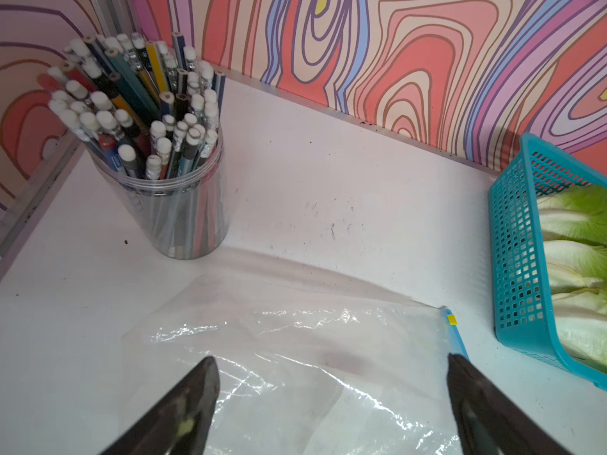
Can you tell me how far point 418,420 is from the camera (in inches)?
11.51

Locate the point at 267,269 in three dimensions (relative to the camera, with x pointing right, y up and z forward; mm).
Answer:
(-41, -47, 324)

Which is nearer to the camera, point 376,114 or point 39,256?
point 39,256

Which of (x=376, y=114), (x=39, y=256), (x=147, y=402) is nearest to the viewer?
(x=147, y=402)

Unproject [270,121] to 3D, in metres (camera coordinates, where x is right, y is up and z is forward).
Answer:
(-0.048, 0.155, 0.415)

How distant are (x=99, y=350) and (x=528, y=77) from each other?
0.648 metres

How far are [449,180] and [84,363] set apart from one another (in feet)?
1.789

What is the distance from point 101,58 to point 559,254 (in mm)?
540

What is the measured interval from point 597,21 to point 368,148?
1.116 feet

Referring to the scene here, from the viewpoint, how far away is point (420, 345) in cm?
32.7

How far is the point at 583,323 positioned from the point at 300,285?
36.6 cm

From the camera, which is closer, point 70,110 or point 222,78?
point 70,110

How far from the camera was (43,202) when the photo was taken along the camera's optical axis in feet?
0.996

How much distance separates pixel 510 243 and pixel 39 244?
0.580m

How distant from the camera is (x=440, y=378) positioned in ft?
1.037

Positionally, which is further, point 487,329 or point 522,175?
point 522,175

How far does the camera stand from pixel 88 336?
26.4cm

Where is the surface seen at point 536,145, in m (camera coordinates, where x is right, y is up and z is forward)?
(0.396, 0.131, 0.401)

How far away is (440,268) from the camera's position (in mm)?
382

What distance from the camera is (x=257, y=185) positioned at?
0.366 meters

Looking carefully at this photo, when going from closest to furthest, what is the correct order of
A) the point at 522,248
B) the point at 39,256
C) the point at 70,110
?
the point at 70,110, the point at 39,256, the point at 522,248

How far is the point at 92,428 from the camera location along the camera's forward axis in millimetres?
240

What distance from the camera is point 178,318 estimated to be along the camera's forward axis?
11.18 inches
